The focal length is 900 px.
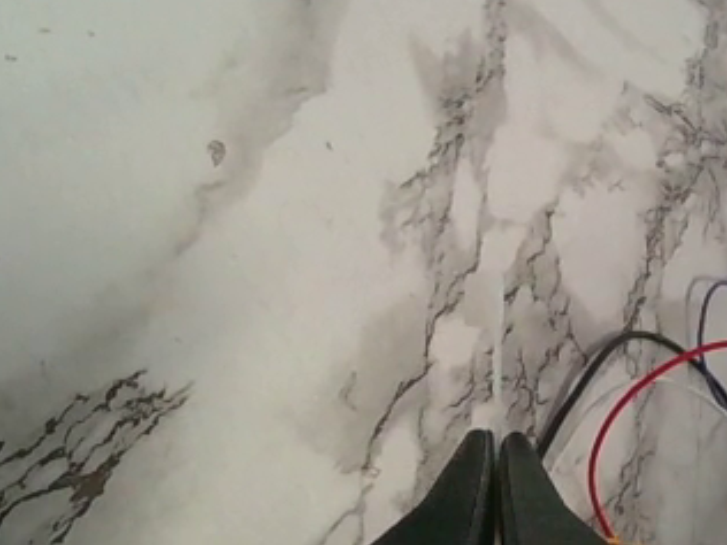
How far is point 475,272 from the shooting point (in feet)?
0.827

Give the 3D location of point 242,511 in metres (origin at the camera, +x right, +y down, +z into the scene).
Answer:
(-0.023, 0.047, 0.180)

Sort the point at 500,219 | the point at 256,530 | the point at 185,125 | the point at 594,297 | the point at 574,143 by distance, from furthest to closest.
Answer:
the point at 574,143
the point at 594,297
the point at 500,219
the point at 185,125
the point at 256,530

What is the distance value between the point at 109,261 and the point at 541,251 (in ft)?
0.463

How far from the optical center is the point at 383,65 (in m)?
0.255

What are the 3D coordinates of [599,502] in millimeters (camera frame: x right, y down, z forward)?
(69, 68, 256)

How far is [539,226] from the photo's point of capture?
280 mm

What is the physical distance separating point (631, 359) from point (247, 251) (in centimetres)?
15.0

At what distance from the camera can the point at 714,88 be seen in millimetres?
417

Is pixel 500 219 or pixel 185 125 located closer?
pixel 185 125

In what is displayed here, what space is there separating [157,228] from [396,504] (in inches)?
3.15

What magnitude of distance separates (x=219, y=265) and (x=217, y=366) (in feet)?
0.073

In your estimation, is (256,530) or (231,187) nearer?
(256,530)

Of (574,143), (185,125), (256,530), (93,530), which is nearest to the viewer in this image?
(93,530)

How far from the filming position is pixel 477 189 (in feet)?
0.870

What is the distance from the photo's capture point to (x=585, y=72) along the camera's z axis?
33.4cm

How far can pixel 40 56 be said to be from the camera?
7.30 inches

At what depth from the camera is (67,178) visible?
0.592 feet

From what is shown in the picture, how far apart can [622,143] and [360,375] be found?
0.575 feet

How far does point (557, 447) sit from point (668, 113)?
0.184m

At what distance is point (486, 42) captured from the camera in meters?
0.294

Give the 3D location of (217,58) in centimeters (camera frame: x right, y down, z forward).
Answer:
(-3.2, -4.8, 21.5)

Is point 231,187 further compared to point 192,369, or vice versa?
point 231,187
